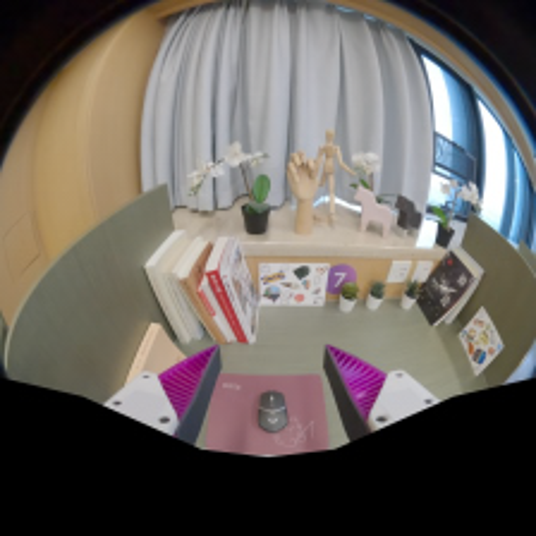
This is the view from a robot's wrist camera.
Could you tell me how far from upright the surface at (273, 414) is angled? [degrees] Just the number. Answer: 84
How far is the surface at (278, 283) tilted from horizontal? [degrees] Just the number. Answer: 81
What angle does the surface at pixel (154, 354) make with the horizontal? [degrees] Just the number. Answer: 80
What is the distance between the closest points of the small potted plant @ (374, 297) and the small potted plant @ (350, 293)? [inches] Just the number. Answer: 1.8
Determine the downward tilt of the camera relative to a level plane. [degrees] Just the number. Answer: 34
